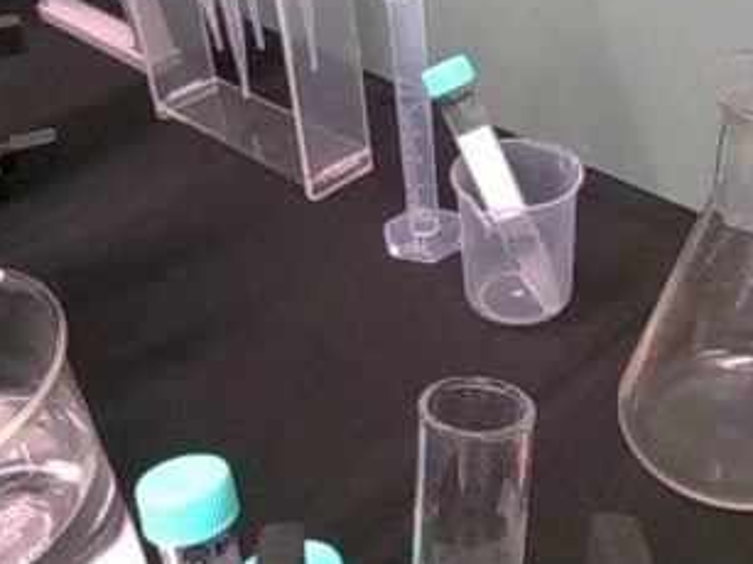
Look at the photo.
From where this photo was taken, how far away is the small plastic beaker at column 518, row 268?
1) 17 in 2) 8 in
1
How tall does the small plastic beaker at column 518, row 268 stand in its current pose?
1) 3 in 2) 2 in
1
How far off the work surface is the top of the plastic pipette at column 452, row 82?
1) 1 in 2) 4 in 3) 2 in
2
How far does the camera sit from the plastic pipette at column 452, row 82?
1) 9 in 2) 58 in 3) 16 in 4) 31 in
3
